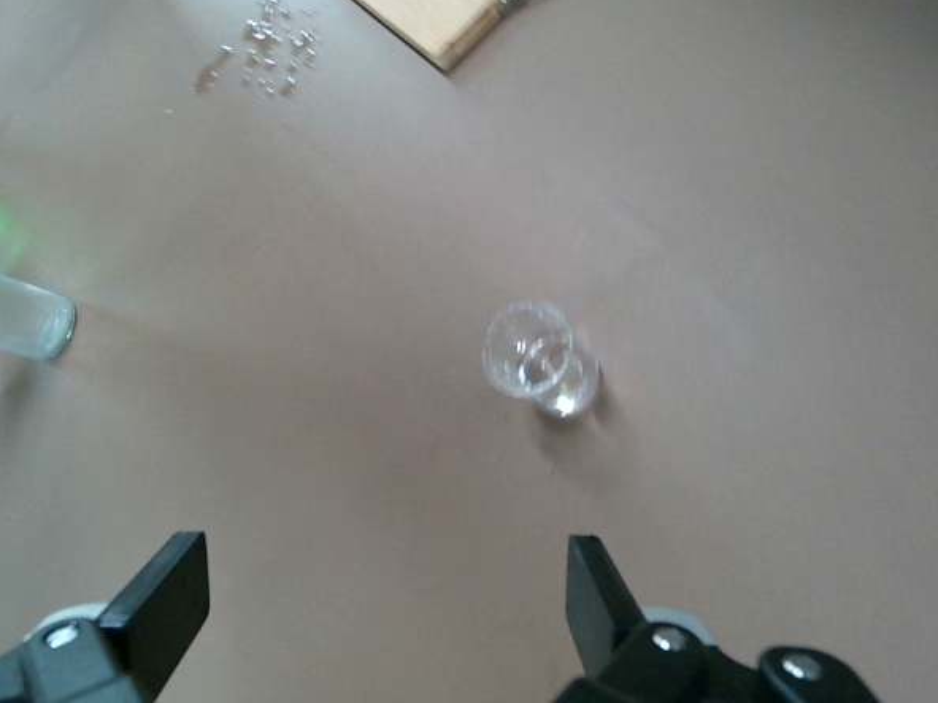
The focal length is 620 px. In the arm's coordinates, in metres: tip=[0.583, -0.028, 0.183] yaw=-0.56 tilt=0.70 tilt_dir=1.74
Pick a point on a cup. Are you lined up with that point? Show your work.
Cup: at (534, 357)
Where the gripper would land if it went straight down: (589, 559)
Offset right in the picture ≈ -0.021 m
Offset up in the picture ≈ 0.113 m
Picture right, in the arm's axes = (cos(yaw), sin(yaw)) = (cos(-0.56), sin(-0.56)) = (0.847, -0.531)
Picture up, in the arm's axes = (-sin(yaw), cos(yaw)) = (0.531, 0.847)
Move = offset right · picture right + offset up · picture up = -0.021 · (0.847, -0.531) + 0.113 · (0.531, 0.847) = (0.042, 0.107) m
New position = tip + move = (0.583, -0.028) + (0.042, 0.107) = (0.625, 0.079) m
Length of the move = √(0.042² + 0.107²) = 0.115 m
Lined up (within 0.02 m)? 0.115 ≥ 0.02, so no
